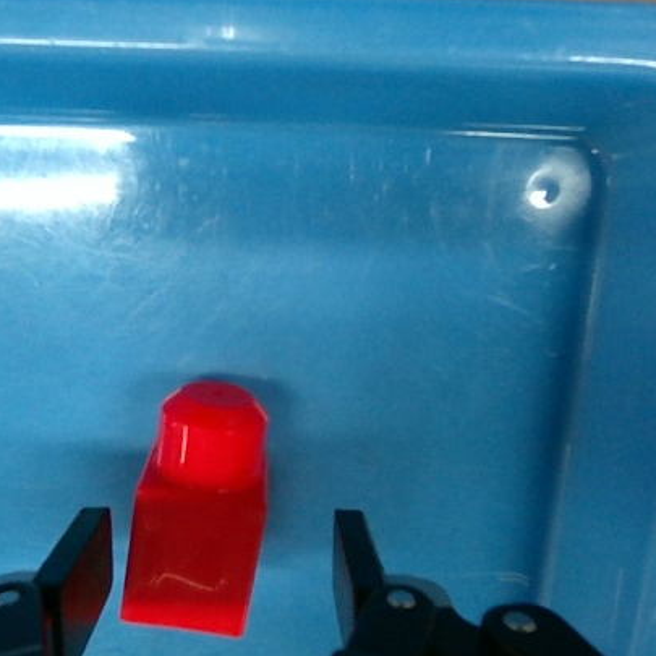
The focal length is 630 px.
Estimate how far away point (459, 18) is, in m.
0.12
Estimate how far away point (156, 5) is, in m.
0.12
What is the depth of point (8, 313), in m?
0.17
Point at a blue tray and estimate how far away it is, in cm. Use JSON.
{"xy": [460, 227], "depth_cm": 16.2}
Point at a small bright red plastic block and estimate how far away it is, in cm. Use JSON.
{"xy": [201, 494], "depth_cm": 14.8}
